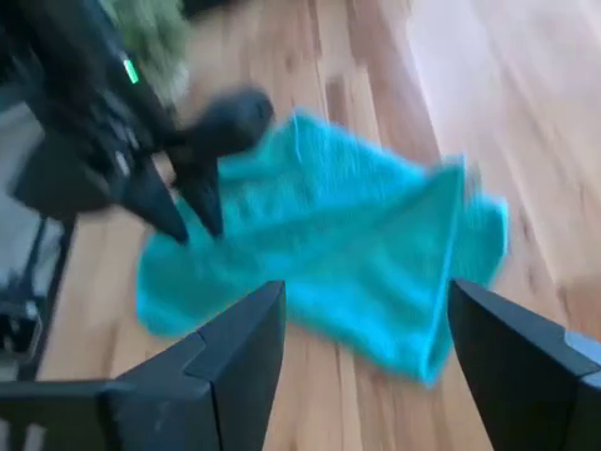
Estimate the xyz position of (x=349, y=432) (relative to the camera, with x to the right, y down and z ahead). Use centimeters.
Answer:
(3.1, 12.9, 24.8)

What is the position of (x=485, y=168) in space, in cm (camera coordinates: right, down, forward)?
(13.4, -4.1, 28.4)

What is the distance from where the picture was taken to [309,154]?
35.7 centimetres

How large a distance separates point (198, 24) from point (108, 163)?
1.311 ft

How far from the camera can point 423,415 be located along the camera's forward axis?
0.765ft

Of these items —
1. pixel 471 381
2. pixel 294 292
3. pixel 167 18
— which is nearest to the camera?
pixel 471 381

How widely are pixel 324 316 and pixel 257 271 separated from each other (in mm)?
74

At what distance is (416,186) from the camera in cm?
29.8

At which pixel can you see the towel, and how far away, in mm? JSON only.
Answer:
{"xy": [326, 238], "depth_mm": 317}

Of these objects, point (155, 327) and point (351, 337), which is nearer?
point (351, 337)

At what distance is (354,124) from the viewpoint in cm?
35.7

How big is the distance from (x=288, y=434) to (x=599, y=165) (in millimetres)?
268

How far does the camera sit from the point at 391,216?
0.299m

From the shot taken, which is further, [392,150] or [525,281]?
[392,150]

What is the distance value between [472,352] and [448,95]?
28.8 cm

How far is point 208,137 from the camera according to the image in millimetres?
260

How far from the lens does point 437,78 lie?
1.112ft

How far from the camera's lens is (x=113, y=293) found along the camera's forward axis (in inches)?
15.62
